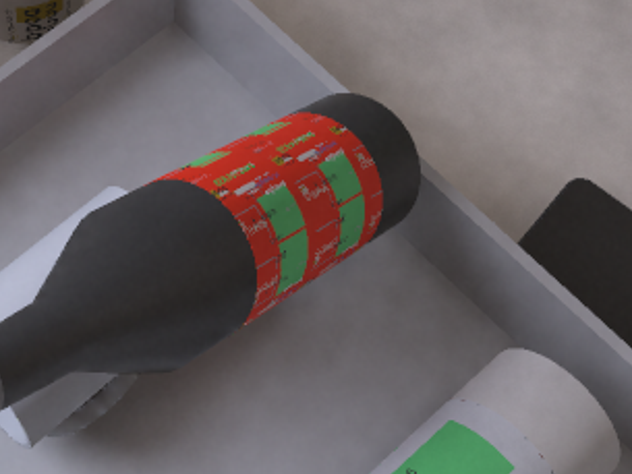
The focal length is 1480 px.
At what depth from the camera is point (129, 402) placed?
779 millimetres

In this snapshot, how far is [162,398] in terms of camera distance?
78.2 centimetres

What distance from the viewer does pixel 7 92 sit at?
2.567ft

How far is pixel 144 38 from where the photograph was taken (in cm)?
86.6

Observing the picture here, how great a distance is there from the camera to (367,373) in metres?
0.803

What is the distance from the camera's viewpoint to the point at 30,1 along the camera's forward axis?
82.0cm

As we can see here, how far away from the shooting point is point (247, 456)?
77.6cm

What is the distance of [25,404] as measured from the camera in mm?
676

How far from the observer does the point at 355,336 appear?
0.811 meters
